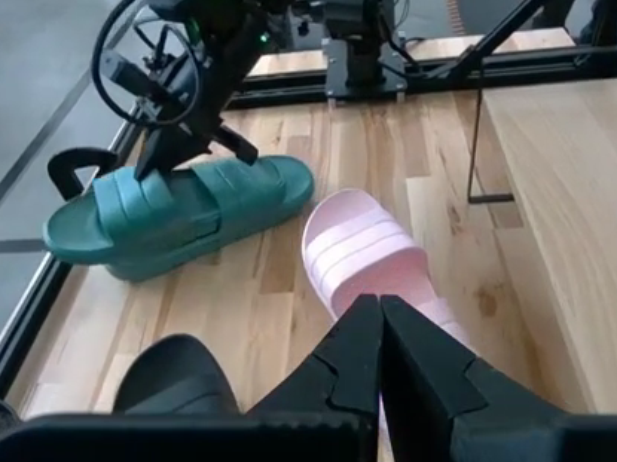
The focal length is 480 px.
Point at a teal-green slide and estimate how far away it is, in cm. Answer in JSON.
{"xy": [141, 225], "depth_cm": 49.4}
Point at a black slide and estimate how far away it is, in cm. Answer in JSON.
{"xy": [176, 382], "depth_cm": 36.1}
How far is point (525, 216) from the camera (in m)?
0.358
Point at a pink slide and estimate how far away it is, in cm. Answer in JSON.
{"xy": [363, 256], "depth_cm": 42.0}
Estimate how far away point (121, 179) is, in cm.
53.8
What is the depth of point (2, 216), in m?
2.169
